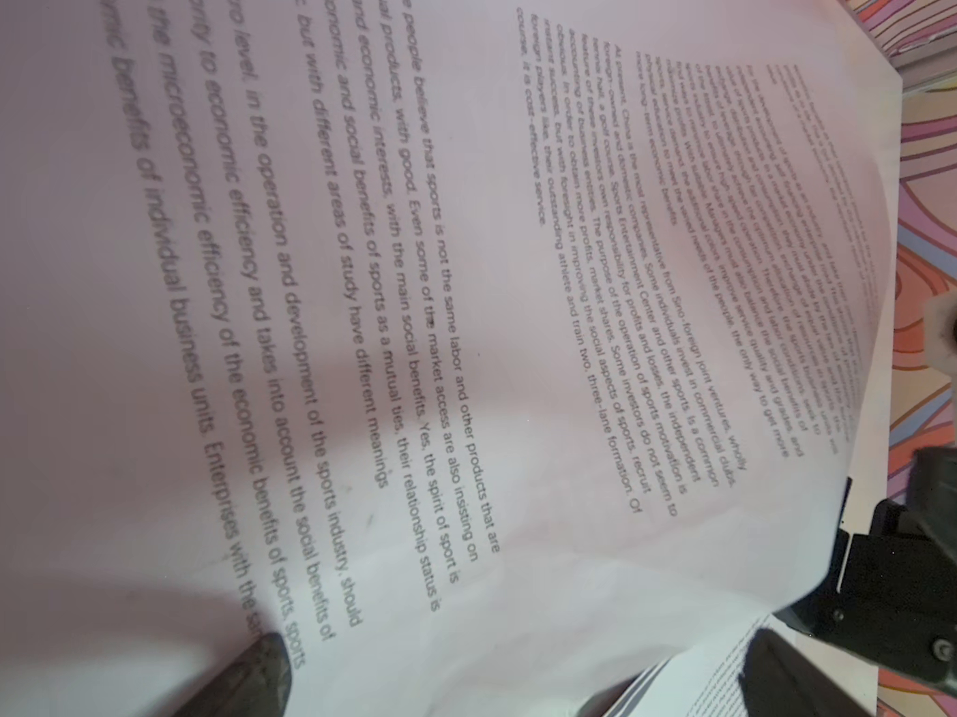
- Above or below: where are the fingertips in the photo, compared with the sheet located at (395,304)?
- below
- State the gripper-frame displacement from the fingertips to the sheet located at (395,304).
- left by 0.027 m / up by 0.057 m / forward by 0.049 m
